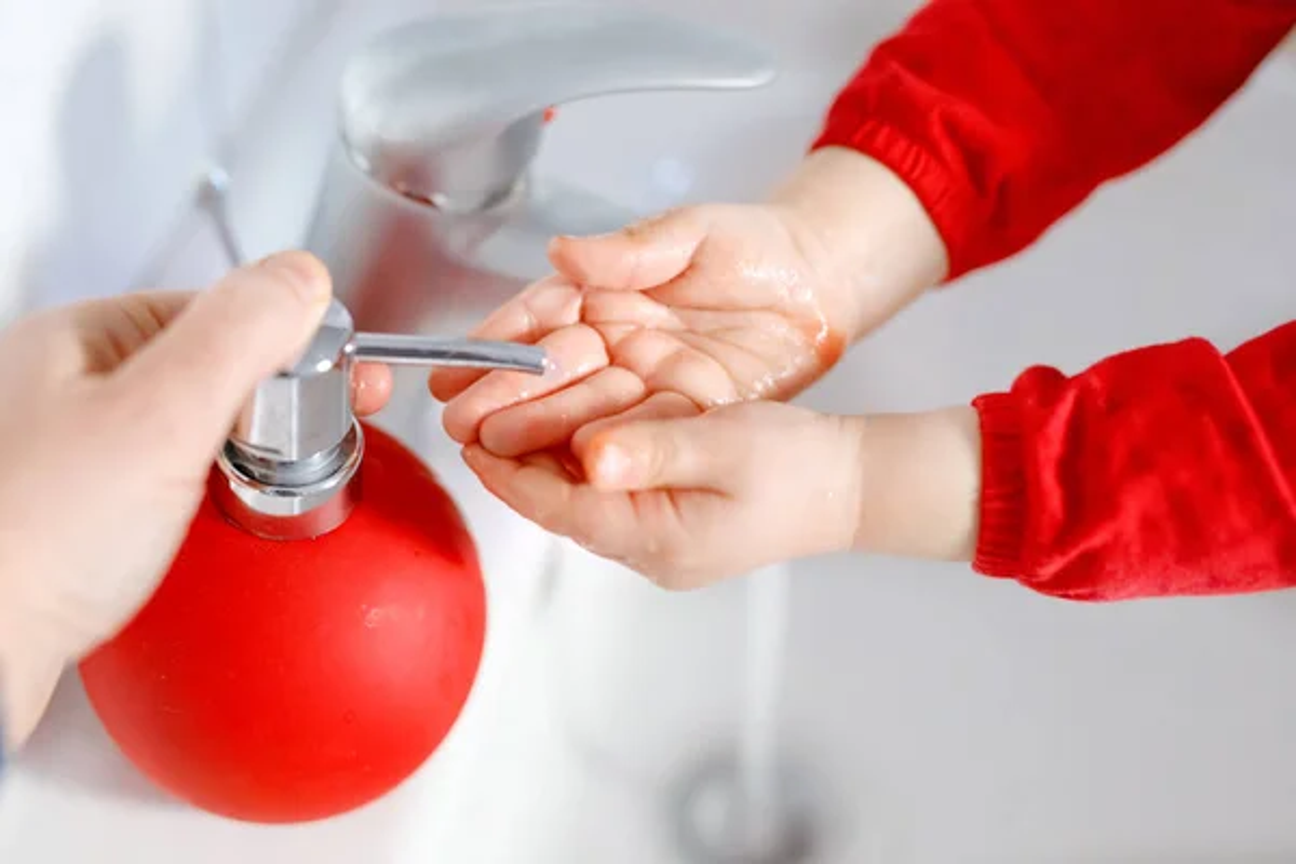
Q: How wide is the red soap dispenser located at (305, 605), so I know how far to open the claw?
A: about 0.072 m
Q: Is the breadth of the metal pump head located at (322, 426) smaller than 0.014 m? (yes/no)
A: no
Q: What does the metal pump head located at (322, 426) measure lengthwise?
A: about 0.073 m
